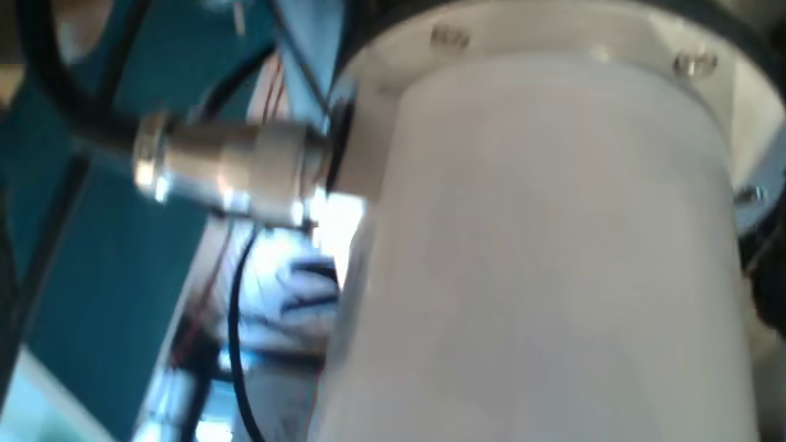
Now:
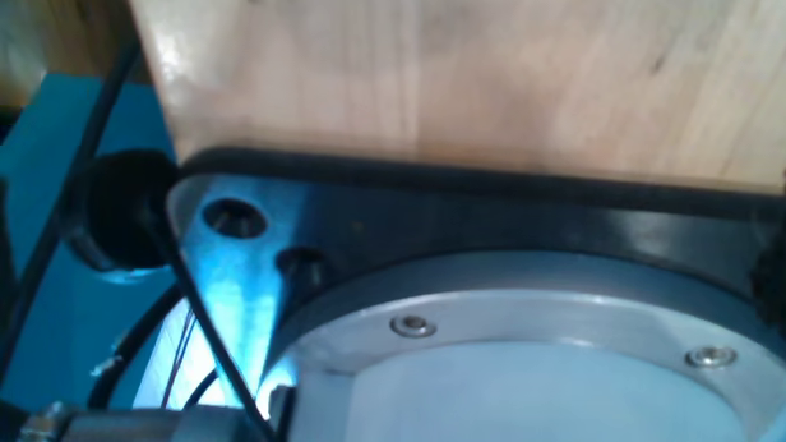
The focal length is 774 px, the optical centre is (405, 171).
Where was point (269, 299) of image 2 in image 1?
[335, 23]
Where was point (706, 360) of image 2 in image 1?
[691, 66]
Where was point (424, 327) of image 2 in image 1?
[459, 38]
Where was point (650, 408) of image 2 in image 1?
[635, 94]
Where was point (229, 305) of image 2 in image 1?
[303, 27]
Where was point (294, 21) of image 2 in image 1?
out of view
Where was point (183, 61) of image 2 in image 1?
out of view
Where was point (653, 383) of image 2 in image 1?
[641, 79]
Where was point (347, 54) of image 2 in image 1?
out of view
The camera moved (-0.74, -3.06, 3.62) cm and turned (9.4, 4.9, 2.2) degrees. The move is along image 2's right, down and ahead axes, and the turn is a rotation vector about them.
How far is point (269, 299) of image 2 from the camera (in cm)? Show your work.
Match in image 1: (335, 23)
Lens distortion: small
Corrected for the turn = (335, 23) rotated by (-9.4, -4.9, -2.2) degrees = (266, 155)
Parallax in y = 155 - 299 = -144 px
Pixels from centre = 155 - 171 = -16 px
Depth = (focal length * move down - pixels from centre * move ahead) / parallax = (774 * (-3.06) - (-16) * 3.62) / (-144) = (-2368.44 - (-57.92)) / (-144) = -2310.52 / (-144) = 16.0 cm
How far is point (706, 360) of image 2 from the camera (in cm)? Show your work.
Match in image 1: (691, 66)
Lens distortion: small
Corrected for the turn = (691, 66) rotated by (-9.4, -4.9, -2.2) degrees = (614, 186)
Parallax in y = 186 - 360 = -174 px
Pixels from centre = 186 - 171 = 15 px
Depth = (focal length * move down - pixels from centre * move ahead) / parallax = (774 * (-3.06) - 15 * 3.62) / (-174) = (-2368.44 - 54.3) / (-174) = -2422.74 / (-174) = 13.9 cm
